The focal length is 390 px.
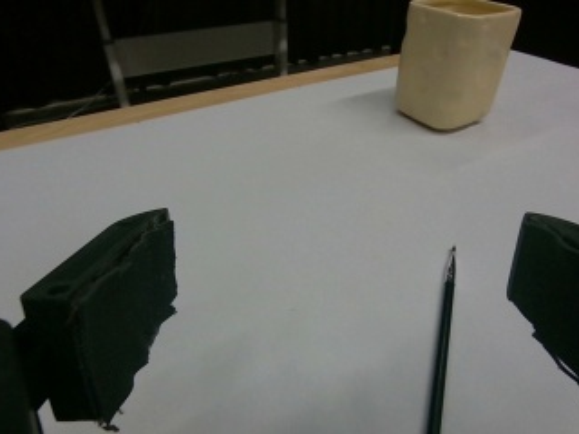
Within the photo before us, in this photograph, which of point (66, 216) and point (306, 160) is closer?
point (66, 216)

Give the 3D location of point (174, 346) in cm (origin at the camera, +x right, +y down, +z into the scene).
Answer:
(-5.9, 6.7, 20.3)

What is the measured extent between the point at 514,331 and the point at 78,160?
35.5 cm

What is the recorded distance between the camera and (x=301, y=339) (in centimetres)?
20.7

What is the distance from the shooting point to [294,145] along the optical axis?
1.227 feet

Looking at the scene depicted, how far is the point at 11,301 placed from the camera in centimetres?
22.5

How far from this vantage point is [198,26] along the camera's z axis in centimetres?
199.3

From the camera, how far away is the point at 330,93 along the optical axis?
482 mm

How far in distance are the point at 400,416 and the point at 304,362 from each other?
0.051 metres

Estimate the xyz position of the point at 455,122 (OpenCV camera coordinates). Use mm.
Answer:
(166, -95, 384)

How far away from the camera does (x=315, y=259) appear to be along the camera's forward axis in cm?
25.3

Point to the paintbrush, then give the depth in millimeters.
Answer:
(442,340), 201 millimeters

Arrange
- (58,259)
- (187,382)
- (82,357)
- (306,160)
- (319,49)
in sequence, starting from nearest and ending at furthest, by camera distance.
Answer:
(82,357)
(187,382)
(58,259)
(306,160)
(319,49)

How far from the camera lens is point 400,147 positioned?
0.371m

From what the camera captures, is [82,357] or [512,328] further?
[512,328]

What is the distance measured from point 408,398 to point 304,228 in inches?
5.14

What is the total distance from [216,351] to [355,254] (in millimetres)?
108

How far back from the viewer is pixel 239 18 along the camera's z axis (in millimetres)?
2080
